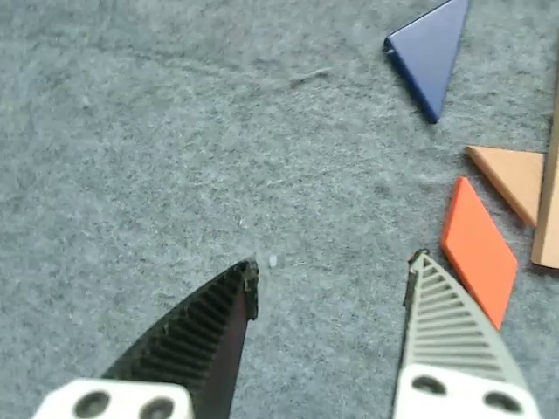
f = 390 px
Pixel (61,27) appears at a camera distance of 21.2 cm.
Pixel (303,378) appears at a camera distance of 20.4 cm.
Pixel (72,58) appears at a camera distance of 21.1 cm.
